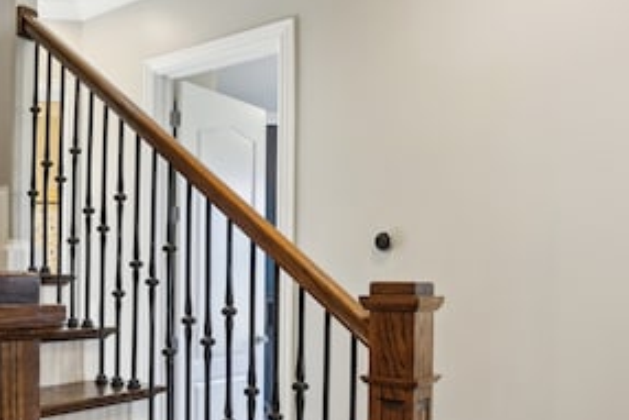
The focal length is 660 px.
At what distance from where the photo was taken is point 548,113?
243 cm

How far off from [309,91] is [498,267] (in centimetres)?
110

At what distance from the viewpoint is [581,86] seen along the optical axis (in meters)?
2.39

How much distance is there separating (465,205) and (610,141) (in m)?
0.50

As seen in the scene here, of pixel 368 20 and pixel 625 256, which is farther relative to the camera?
pixel 368 20

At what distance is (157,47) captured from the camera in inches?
135

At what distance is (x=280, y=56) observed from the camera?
119 inches

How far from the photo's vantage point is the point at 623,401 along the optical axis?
2211 mm

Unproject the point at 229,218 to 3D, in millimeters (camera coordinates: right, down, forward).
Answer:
(-236, 29, 1807)

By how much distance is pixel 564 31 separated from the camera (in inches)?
95.9

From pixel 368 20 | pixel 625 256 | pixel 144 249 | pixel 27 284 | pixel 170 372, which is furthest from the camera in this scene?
pixel 144 249

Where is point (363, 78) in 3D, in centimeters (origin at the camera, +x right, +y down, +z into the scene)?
(18, -52, 280)

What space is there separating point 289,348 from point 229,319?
3.42 ft

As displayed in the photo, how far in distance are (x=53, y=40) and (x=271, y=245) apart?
1172 millimetres

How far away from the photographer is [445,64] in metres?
2.64

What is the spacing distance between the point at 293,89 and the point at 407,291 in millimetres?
1677

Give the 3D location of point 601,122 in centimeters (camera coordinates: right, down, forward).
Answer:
(93, -27, 235)

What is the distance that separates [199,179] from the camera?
1886mm

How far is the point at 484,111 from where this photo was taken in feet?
8.34

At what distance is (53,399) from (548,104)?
6.17ft

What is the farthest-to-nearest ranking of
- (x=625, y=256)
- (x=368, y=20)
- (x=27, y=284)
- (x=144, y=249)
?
1. (x=144, y=249)
2. (x=368, y=20)
3. (x=625, y=256)
4. (x=27, y=284)

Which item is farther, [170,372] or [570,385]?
[570,385]

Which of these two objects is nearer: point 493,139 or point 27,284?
point 27,284
